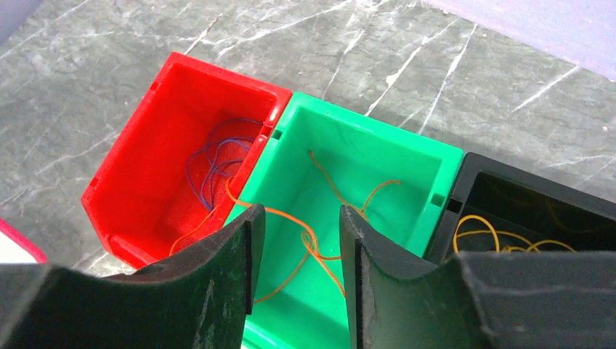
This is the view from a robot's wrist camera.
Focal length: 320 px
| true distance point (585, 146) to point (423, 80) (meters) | 0.139 |
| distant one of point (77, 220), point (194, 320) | point (77, 220) |
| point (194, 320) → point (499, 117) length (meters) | 0.285 |
